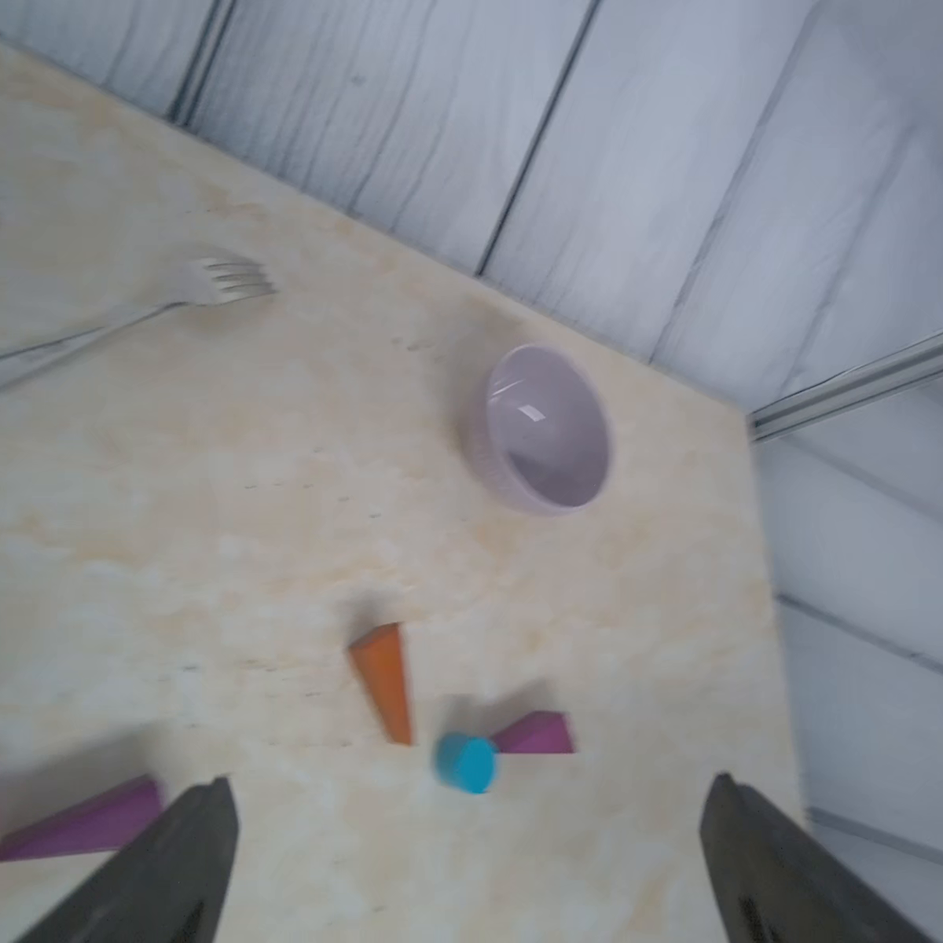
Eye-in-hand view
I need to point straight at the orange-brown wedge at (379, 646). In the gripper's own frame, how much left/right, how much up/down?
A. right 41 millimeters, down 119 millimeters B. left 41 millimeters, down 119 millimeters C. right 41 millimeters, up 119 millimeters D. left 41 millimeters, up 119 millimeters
B
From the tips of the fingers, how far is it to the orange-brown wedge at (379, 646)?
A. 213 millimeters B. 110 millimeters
A
